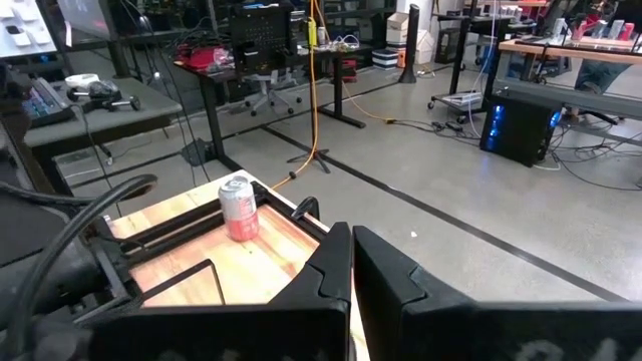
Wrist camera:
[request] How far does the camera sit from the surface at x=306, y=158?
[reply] 281.2cm
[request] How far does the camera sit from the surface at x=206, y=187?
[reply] 83.6cm
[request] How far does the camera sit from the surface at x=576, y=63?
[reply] 281.0cm
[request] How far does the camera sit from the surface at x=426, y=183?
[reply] 244.5cm
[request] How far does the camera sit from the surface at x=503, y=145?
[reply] 279.3cm
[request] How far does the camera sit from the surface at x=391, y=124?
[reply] 342.1cm
